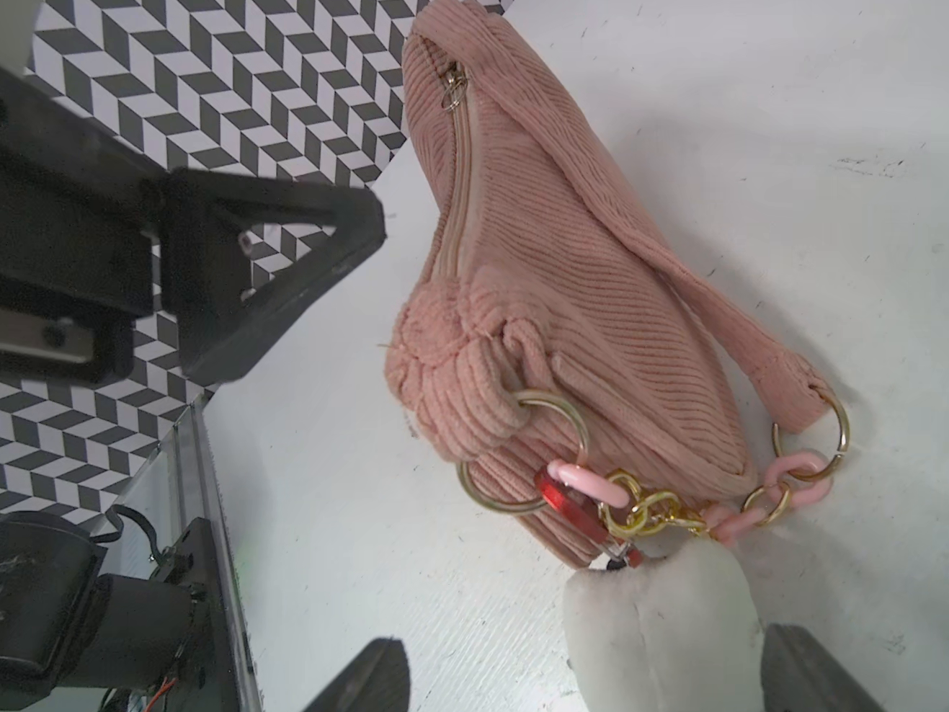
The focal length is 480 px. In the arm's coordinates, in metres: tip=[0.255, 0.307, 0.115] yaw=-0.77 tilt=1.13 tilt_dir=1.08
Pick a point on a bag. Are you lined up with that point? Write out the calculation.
Bag: at (556, 299)
Going straight down, the gripper lands at: (627, 665)
Gap right in the picture ~ 0.007 m, after correcting for the viewing angle (in raw pixels, the point is left of the landing spot)
Gap up in the picture ~ 0.076 m
Picture right, in the arm's axes = (cos(yaw), sin(yaw)) = (cos(-0.77), sin(-0.77)) = (0.718, -0.696)
Picture up, in the arm's axes = (-sin(yaw), cos(yaw)) = (0.696, 0.718)
Move = gap right * picture right + gap up * picture up = 0.007 * (0.718, -0.696) + 0.076 * (0.696, 0.718) = (0.058, 0.050) m
Target = tip + move = (0.255, 0.307) + (0.058, 0.050) = (0.313, 0.357) m
Distance to move = sqrt(0.058**2 + 0.050**2) = 0.077 m
Lined up (within 0.02 m)? 0.077 >= 0.02, so no
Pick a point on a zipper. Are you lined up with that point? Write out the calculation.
Zipper: at (455, 80)
Going straight down, the gripper lands at: (627, 665)
Gap right in the picture ~ -0.042 m
Gap up in the picture ~ 0.218 m
Picture right, in the arm's axes = (cos(yaw), sin(yaw)) = (cos(-0.77), sin(-0.77)) = (0.718, -0.696)
Picture up, in the arm's axes = (-sin(yaw), cos(yaw)) = (0.696, 0.718)
Move = gap right * picture right + gap up * picture up = -0.042 * (0.718, -0.696) + 0.218 * (0.696, 0.718) = (0.122, 0.186) m
Target = tip + move = (0.255, 0.307) + (0.122, 0.186) = (0.377, 0.493) m
Distance to move = sqrt(0.122**2 + 0.186**2) = 0.222 m
Lined up (within 0.02 m)? 0.222 >= 0.02, so no
